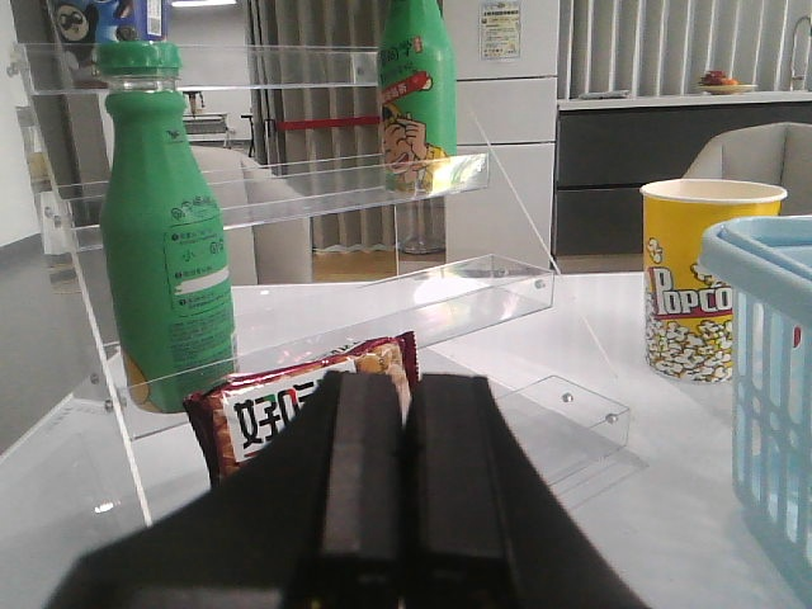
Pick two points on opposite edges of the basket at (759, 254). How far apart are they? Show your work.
True size ≈ 20.0 cm
Opposite edges: (756, 217), (756, 537)
Size in the image = 537 − 217 = 320 px
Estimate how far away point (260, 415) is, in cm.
33.7
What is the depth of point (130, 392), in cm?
34.7
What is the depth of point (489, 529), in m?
0.07
